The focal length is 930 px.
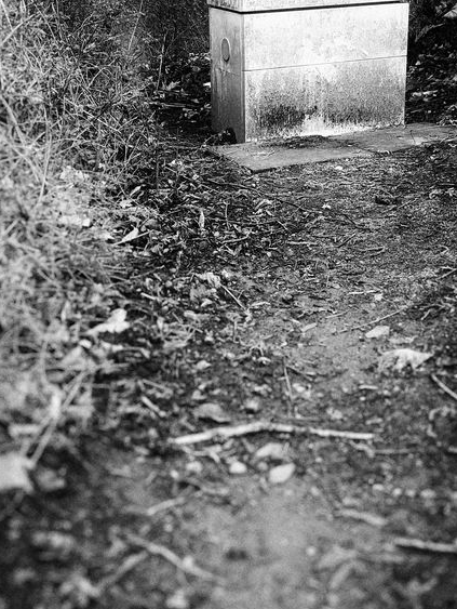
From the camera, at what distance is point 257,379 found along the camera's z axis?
3.83m

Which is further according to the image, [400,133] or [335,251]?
[400,133]

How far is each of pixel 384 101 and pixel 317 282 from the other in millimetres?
2775

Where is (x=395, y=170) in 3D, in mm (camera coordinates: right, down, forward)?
(1076, -867, 5996)

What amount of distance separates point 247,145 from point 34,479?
4039mm

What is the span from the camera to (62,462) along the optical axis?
311 cm

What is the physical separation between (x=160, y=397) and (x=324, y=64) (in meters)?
3.72

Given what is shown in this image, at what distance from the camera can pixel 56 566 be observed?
266 cm

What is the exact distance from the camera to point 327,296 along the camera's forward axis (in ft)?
14.7

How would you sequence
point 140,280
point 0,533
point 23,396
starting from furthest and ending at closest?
point 140,280 → point 23,396 → point 0,533

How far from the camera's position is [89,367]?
3.57 meters

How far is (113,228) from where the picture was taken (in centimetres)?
502

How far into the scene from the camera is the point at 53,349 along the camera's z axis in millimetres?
3676

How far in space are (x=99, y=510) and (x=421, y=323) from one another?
1813mm

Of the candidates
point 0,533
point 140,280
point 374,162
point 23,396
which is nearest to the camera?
point 0,533

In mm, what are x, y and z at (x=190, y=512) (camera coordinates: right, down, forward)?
(-123, 659, 3025)

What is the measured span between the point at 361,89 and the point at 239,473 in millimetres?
4252

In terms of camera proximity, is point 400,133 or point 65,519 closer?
point 65,519

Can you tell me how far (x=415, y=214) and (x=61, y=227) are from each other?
2.07 m

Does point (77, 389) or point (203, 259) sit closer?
point (77, 389)

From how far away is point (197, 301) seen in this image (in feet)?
14.5

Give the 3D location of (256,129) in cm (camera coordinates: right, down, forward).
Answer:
(20, -125, 657)

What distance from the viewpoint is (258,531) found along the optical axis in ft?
9.71
